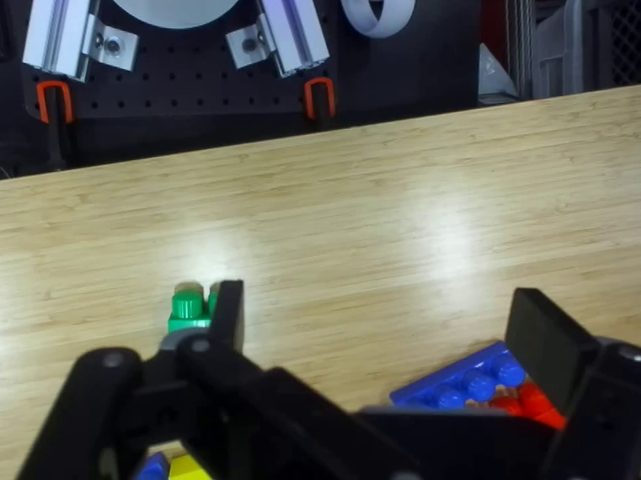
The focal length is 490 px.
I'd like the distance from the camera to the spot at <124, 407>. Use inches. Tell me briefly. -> The depth of the spot at <124, 407> is 3.7in.
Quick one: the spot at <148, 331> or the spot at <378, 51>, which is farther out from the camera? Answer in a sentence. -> Between the spot at <378, 51> and the spot at <148, 331>, the greater distance from the camera belongs to the spot at <378, 51>.
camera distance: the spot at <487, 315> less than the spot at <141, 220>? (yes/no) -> No
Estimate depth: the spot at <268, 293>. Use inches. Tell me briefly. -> The spot at <268, 293> is at a depth of 18.1in.
